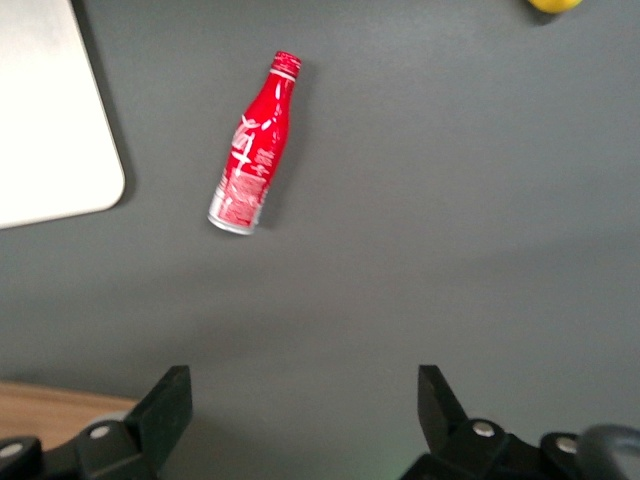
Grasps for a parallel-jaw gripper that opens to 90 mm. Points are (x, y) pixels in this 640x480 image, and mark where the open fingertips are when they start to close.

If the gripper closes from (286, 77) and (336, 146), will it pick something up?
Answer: No

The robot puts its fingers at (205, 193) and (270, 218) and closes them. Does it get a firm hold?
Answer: No

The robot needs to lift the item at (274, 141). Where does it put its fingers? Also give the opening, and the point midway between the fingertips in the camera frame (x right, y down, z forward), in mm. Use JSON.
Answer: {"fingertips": [[228, 132], [291, 157]], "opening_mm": 71, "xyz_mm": [-68, -101, 406]}

